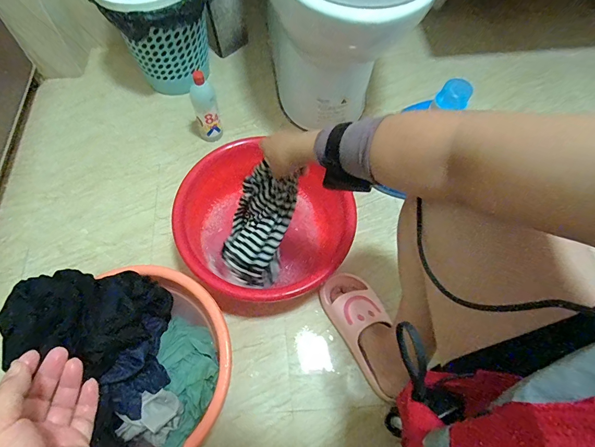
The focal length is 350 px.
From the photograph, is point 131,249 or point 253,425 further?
point 131,249

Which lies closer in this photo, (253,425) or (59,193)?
(253,425)

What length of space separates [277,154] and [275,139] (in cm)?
2.5

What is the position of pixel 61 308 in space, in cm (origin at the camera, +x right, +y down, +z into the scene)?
(-38.1, 13.8, 51.9)

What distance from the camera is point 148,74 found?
0.897 metres

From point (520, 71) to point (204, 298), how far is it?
1075 mm

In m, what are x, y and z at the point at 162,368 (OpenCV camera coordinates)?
(-0.222, 0.237, 0.546)

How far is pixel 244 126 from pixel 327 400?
0.687 meters

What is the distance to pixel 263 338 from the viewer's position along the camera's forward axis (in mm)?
705

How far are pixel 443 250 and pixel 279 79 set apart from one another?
72.1cm

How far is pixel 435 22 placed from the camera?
3.767ft

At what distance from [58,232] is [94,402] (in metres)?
0.621

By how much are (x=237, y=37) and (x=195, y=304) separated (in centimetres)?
81.1

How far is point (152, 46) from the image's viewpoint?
814 mm

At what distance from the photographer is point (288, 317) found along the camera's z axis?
724 millimetres

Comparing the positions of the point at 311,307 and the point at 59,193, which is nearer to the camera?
the point at 311,307

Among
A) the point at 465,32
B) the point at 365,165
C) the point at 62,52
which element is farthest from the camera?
the point at 465,32

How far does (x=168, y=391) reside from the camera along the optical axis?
531 mm

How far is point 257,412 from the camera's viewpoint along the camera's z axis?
2.123 ft

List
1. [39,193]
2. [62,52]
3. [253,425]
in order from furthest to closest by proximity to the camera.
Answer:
[62,52]
[39,193]
[253,425]

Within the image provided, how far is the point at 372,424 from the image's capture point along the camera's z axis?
667 millimetres

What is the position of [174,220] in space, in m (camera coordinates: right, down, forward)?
(-0.243, -0.006, 0.659)

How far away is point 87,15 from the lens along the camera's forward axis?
0.931 m
